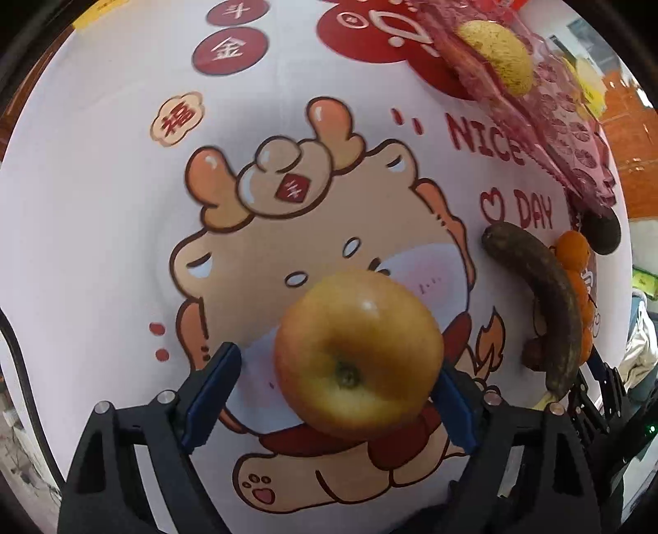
| nearer of pixel [232, 295] and pixel [418, 371] | pixel [418, 371] |
| nearer of pixel [151, 374] and pixel [363, 406] | pixel [363, 406] |
| nearer of the red-yellow apple at [357, 349] and pixel [247, 202] | the red-yellow apple at [357, 349] |
| pixel [382, 106] camera distance | 13.1 centimeters |
| lens-to-pixel [493, 268] distance | 14.8 centimeters |
